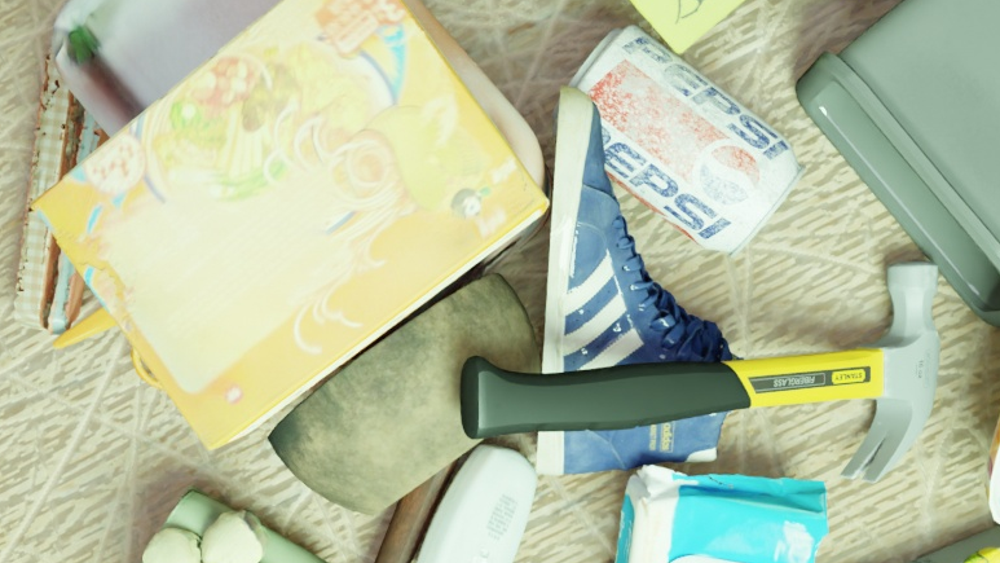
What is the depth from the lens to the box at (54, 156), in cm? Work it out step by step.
Edge pixels: (52, 59), (27, 325)
Physical size across the view: about 17.2 cm
Size in the image = sqrt((52 - 27)^2 + (325 - 59)^2) = 267 px
Focal length: about 1190 px
Depth = focal length * physical size / size in the image = 1190 * 17.2 / 267 = 76.7 cm
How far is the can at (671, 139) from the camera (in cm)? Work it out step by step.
Edge pixels: (579, 67), (772, 213)
Physical size across the view: about 14.2 cm
Size in the image = sqrt((772 - 579)^2 + (213 - 67)^2) = 242 px
Depth = focal length * physical size / size in the image = 1190 * 14.2 / 242 = 69.8 cm
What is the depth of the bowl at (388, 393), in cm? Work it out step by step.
Edge pixels: (297, 479), (528, 316)
Physical size across the view: about 16.0 cm
Size in the image = sqrt((528 - 297)^2 + (479 - 316)^2) = 283 px
Depth = focal length * physical size / size in the image = 1190 * 16.0 / 283 = 67.3 cm
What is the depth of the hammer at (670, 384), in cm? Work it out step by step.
Edge pixels: (464, 432), (935, 332)
Physical size across the view: about 26.1 cm
Size in the image = sqrt((935 - 464)^2 + (432 - 332)^2) = 481 px
Depth = focal length * physical size / size in the image = 1190 * 26.1 / 481 = 64.6 cm
